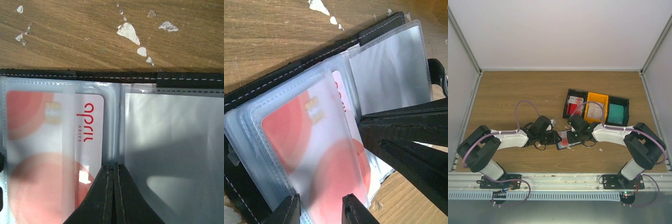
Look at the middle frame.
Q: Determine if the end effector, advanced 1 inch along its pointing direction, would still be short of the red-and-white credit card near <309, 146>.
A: No
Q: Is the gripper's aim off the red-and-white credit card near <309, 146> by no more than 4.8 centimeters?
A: Yes
